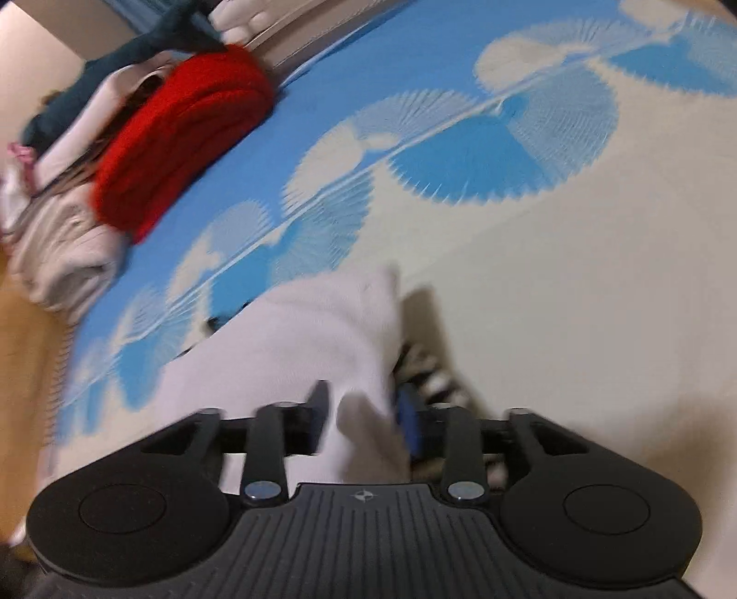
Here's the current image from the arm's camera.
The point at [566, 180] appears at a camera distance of 22.9 centimetres.
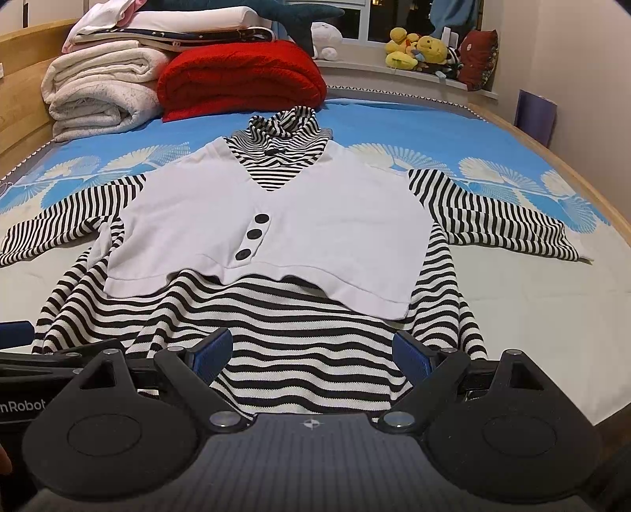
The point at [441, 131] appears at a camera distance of 82.8 centimetres.
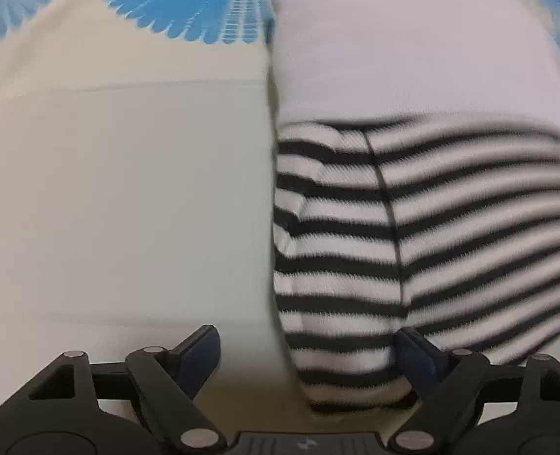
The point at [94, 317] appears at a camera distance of 14.7 centimetres.
